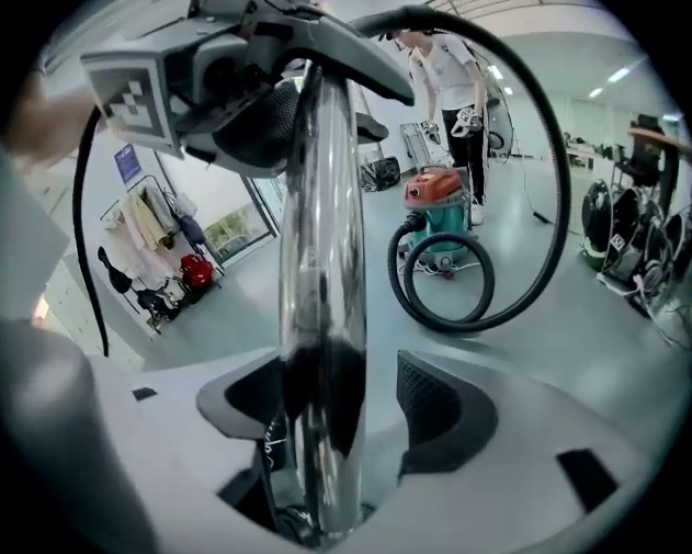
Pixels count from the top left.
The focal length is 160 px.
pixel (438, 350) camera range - 50.5 cm
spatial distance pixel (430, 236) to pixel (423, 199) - 20.7 cm
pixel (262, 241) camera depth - 235.7 cm
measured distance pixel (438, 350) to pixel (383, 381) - 21.4 cm
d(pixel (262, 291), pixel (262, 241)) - 145.1 cm
